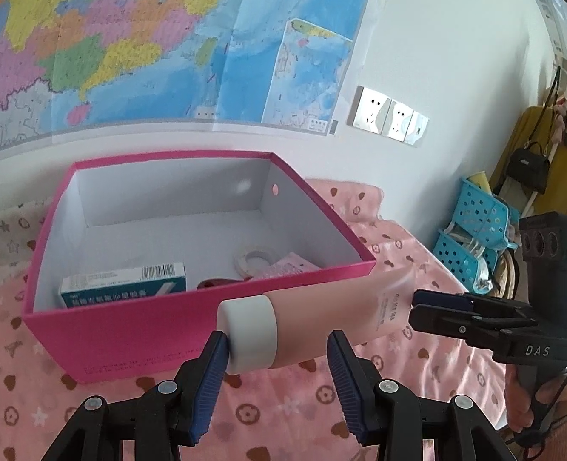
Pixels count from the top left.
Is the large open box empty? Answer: No, it has items inside.
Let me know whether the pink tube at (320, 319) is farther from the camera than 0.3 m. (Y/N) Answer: N
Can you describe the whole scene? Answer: An open box with pink sides and a pale interior sits on a patterned pink cloth, with a few small items inside it. Black grippers and a pink tube with a white cap are in front of it, and a hand is visible at the right. Behind are a wall with a colourful map, some white sockets and blue baskets hanging to the side.
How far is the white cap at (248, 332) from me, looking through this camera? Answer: Approximately 0.109 m
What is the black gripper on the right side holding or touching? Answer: It is at the flat end of a pink tube with a white cap.
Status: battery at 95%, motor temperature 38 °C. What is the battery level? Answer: 95%
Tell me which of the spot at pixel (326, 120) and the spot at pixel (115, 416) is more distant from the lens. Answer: The spot at pixel (326, 120)
